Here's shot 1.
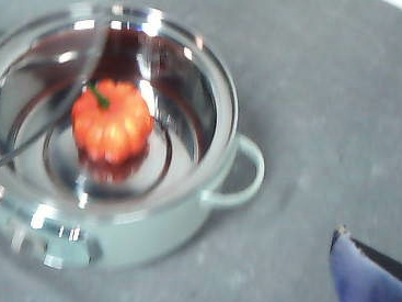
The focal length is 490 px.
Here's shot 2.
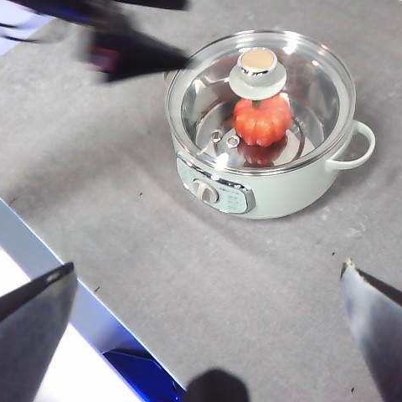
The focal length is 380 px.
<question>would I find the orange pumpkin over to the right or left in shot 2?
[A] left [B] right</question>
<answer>[B]</answer>
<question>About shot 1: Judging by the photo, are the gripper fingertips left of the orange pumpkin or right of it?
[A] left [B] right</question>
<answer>[B]</answer>
